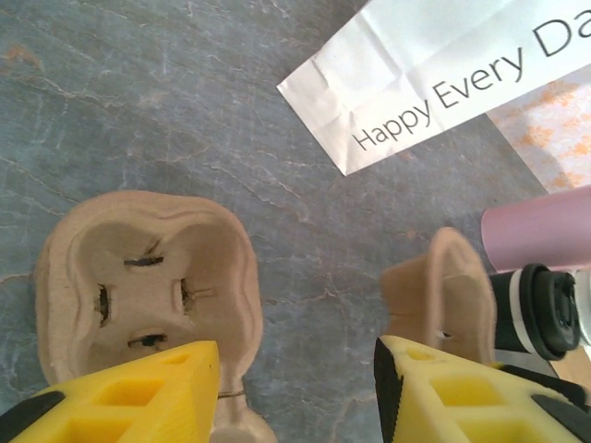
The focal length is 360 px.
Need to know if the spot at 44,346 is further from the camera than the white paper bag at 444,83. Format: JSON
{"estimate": false}
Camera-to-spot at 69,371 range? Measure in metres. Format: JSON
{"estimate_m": 0.153}
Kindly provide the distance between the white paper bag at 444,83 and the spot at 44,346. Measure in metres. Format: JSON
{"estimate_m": 0.285}
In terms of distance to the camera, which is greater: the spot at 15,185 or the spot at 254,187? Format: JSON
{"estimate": "spot at 254,187"}
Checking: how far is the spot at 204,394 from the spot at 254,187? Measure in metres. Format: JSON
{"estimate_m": 0.228}
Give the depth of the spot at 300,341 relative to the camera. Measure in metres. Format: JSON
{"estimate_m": 0.294}
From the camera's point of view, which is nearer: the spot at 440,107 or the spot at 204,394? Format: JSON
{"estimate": "spot at 204,394"}
